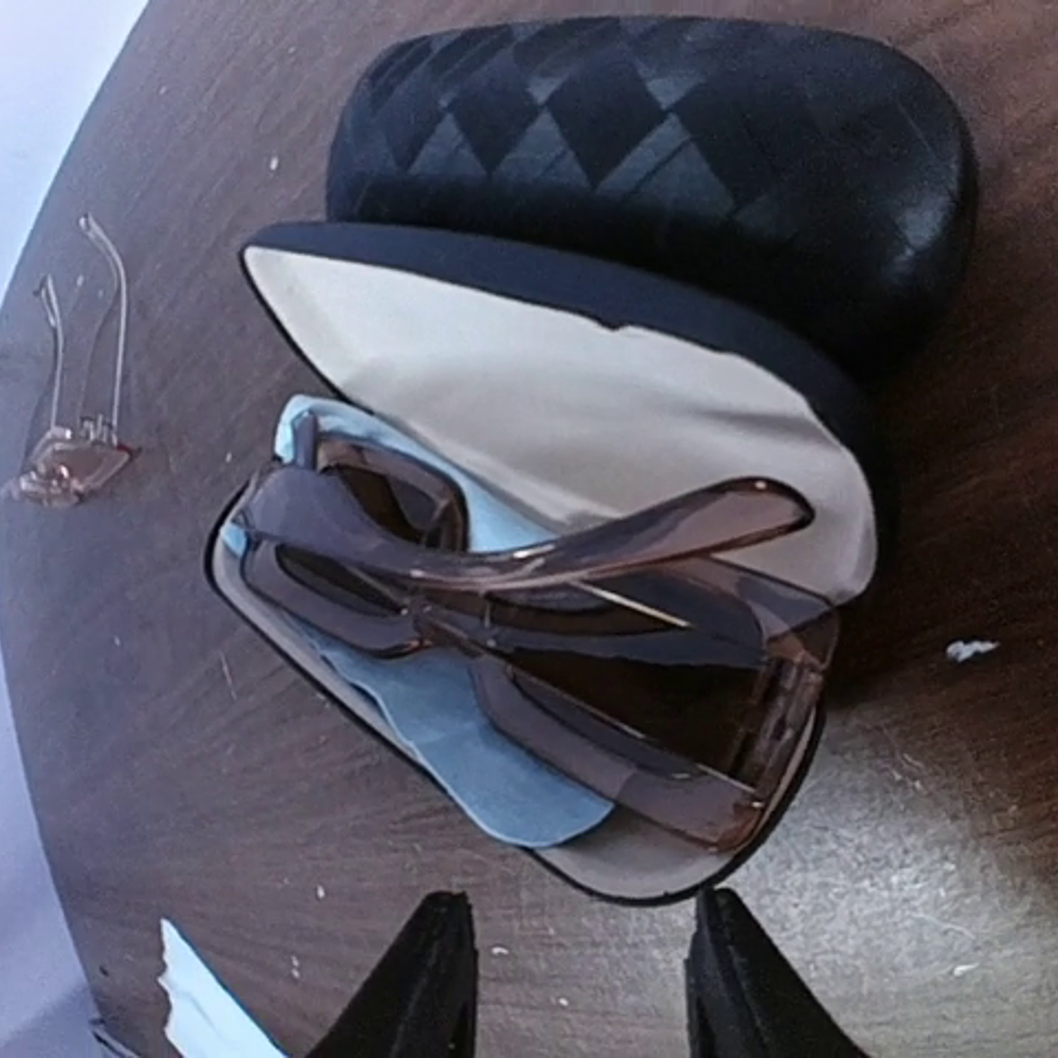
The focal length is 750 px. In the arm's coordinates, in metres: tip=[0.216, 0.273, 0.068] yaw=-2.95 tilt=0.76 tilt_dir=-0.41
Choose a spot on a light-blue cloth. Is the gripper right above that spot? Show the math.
Light-blue cloth: pixel (516, 799)
Spot straight below the gripper: (654, 874)
Offset right in the picture ≈ -0.025 m
Offset up in the picture ≈ 0.008 m
Picture right, in the arm's axes = (cos(yaw), sin(yaw)) = (cos(-2.95), sin(-2.95)) = (-0.982, -0.190)
Picture up, in the arm's axes = (-sin(yaw), cos(yaw)) = (0.190, -0.982)
Move = offset right × picture right + offset up × picture up = -0.025 × (-0.982, -0.190) + 0.008 × (0.190, -0.982) = (0.026, -0.003) m
Target = tip + move = (0.216, 0.273) + (0.026, -0.003) = (0.242, 0.270) m
Length of the move = √(0.026² + (-0.003)²) = 0.026 m
Lined up (within 0.02 m)? 0.026 ≥ 0.02, so no
